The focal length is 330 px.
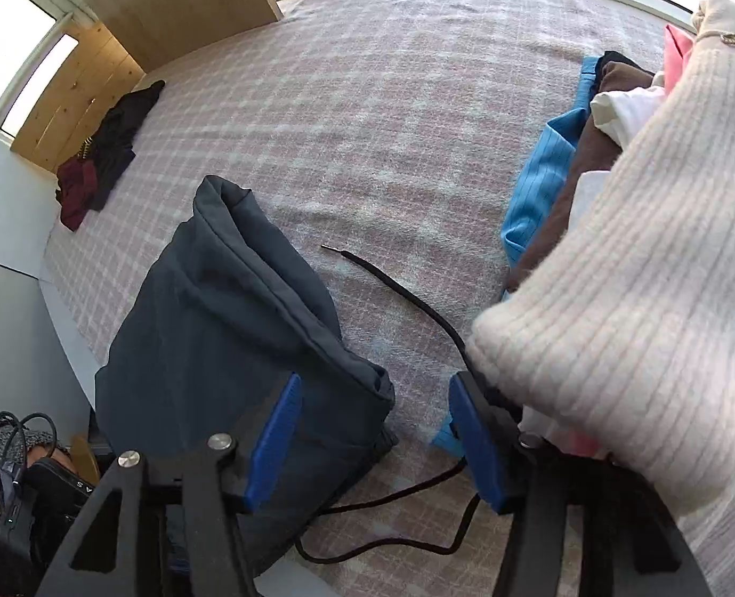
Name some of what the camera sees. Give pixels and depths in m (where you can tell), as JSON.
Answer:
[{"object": "cream ribbed sweater", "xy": [638, 282]}, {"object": "black cord", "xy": [399, 288]}, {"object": "blue garment", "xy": [548, 177], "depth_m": 0.167}]

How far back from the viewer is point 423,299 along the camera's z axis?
0.720 feet

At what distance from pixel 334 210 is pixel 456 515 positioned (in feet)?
0.79

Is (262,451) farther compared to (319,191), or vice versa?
(319,191)

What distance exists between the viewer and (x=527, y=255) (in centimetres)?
14.0

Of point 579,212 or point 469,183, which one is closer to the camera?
point 579,212

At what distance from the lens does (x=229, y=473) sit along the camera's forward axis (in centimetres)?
6.5

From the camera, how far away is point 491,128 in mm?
230

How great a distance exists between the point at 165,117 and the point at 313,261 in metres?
0.46

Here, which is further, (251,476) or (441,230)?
(441,230)

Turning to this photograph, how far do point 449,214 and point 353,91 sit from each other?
0.586 ft

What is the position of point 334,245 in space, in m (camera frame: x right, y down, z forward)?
(-0.025, -0.041, 0.253)

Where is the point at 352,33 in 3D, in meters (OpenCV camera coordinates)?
(-0.021, -0.337, 0.320)

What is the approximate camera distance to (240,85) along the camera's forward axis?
0.36m

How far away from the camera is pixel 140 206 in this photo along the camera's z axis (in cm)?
38.1

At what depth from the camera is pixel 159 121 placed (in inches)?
17.36

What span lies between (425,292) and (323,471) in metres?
0.13

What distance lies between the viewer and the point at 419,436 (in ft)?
0.65
